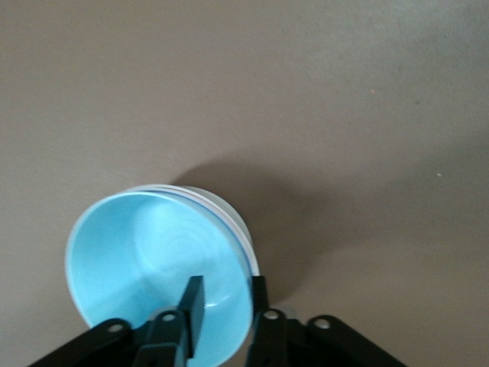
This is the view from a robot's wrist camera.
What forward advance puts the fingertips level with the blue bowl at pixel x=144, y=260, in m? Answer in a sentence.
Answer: The approach depth from the fingertips to the blue bowl at pixel x=144, y=260 is about 0.039 meters.
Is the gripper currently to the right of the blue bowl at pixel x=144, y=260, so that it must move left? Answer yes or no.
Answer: Yes
